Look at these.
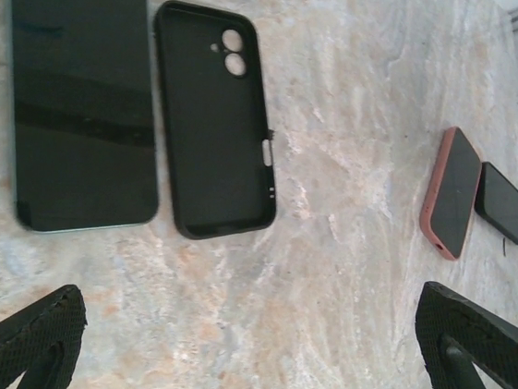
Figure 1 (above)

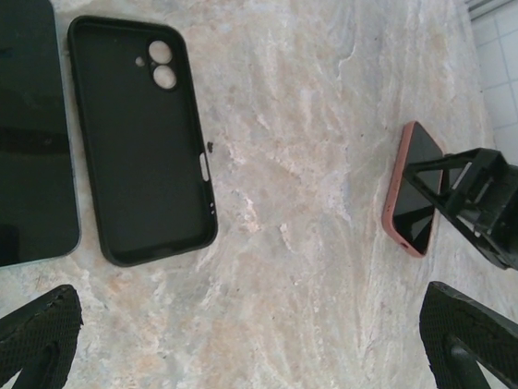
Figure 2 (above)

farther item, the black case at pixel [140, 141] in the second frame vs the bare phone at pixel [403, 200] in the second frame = The bare phone
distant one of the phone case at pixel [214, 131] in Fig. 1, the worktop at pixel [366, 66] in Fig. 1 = The worktop
